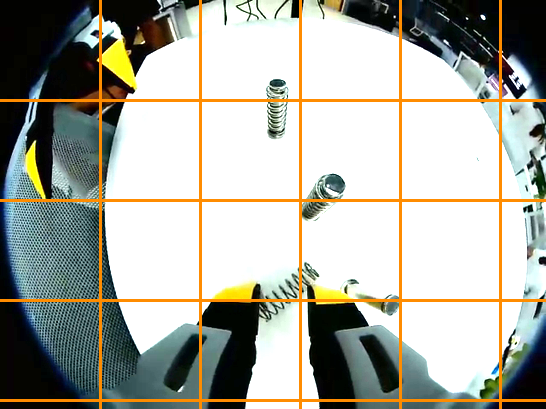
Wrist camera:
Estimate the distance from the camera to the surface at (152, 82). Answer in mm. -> Around 183 mm.
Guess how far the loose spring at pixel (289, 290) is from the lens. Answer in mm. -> Around 123 mm.
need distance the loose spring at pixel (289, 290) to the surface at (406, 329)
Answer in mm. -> Around 130 mm.
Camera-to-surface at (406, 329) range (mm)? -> Around 113 mm.
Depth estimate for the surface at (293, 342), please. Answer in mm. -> Around 112 mm.
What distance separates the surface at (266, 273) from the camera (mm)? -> Around 125 mm.
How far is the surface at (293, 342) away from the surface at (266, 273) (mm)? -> Around 61 mm.
